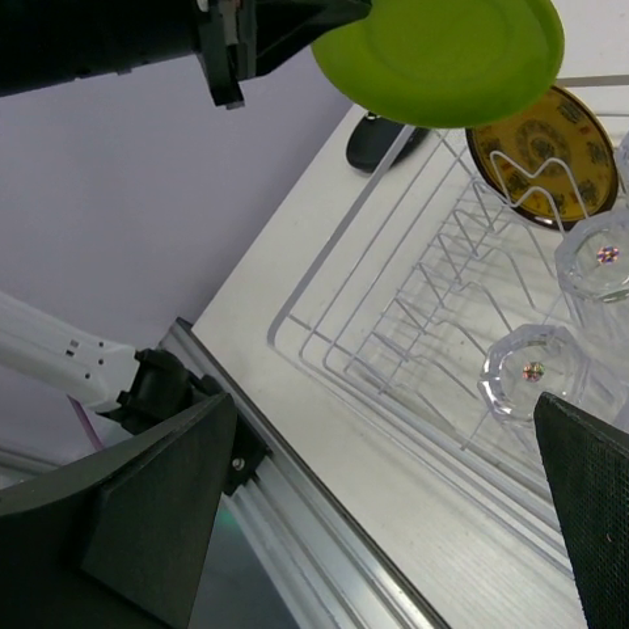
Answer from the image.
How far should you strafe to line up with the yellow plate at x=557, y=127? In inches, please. That's 5.2in to the right.
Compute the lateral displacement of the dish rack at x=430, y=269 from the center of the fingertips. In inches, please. It comes to 1.9in to the right.
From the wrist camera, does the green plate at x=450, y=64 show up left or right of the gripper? right
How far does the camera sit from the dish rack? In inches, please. Somewhere near 21.8in.
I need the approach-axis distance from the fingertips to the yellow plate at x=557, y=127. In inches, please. 11.2in ahead.
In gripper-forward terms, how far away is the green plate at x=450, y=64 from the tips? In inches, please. 9.4in from the fingertips.
